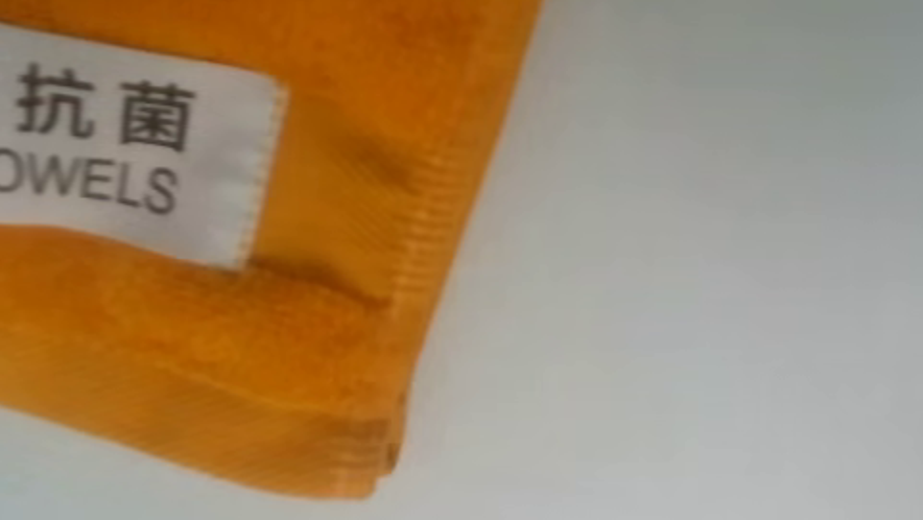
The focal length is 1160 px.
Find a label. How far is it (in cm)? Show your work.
Position in the image: (52, 129)
Edge pixels: (21, 223), (64, 37)
Size in the image = √((64 - 21)² + (223 - 37)²) = 191 px
Actual size ≈ 2.8 cm
Depth = focal length × actual size / size in the image = 1160 × 2.8 / 191 = 17.0 cm
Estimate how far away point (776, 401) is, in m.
0.177
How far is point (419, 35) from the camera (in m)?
0.152
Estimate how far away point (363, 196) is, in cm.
16.2
